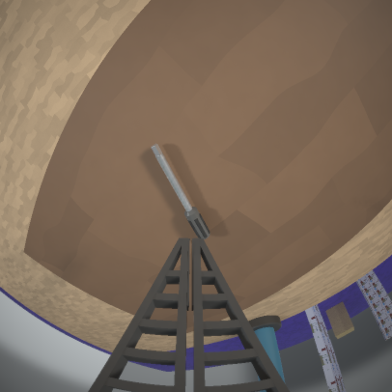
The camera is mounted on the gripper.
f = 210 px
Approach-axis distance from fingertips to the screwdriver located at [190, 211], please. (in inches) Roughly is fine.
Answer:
4 in forward.
